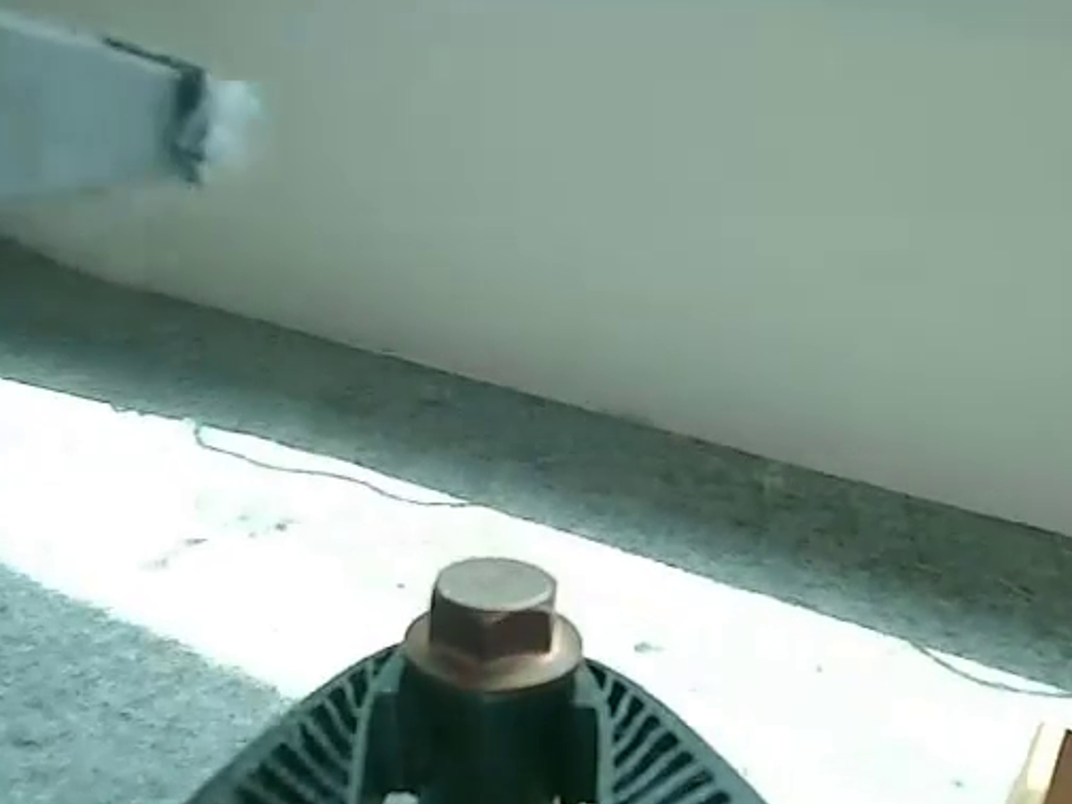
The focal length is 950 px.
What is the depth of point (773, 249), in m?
0.440
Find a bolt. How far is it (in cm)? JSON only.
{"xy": [491, 609], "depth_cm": 11.2}
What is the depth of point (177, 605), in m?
0.346
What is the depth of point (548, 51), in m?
0.447
